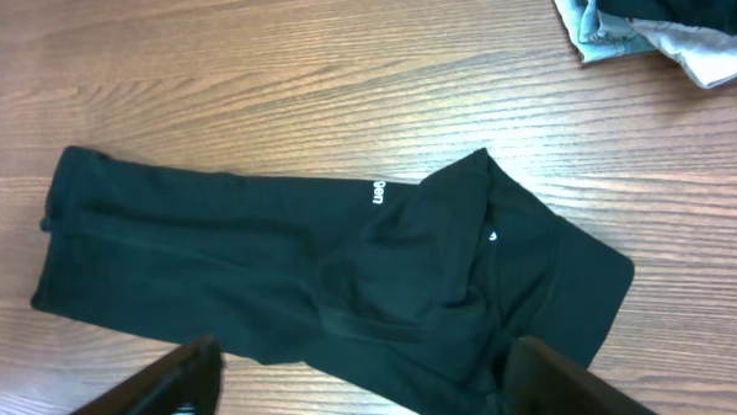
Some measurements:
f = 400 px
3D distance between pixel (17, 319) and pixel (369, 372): 48.5 cm
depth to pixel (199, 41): 48.2 cm
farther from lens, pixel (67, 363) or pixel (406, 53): pixel (67, 363)
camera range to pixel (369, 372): 36.5 cm
